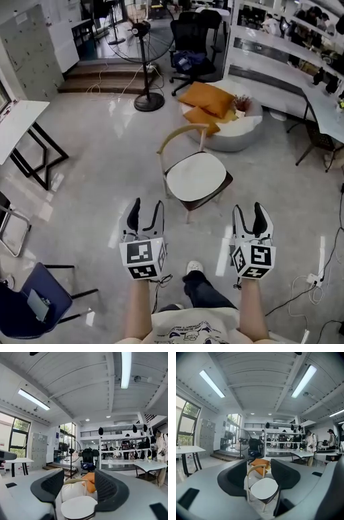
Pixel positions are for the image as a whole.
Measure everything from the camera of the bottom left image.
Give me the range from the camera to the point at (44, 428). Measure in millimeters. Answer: 3432 mm
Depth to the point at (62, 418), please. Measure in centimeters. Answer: 340 cm
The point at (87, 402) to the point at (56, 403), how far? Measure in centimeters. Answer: 123 cm
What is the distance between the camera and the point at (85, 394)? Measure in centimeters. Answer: 189 cm
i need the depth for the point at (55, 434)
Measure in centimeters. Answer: 436 cm
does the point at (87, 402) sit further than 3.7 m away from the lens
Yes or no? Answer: no
